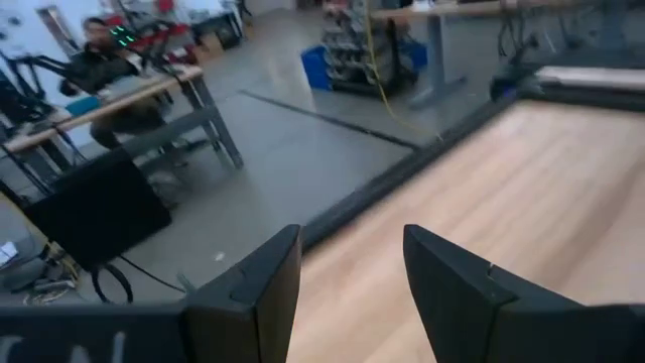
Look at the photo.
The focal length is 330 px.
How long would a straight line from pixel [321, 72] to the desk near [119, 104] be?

about 2.57 m

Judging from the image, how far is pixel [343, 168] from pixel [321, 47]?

about 2.28 m

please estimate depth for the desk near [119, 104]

about 2.08 m

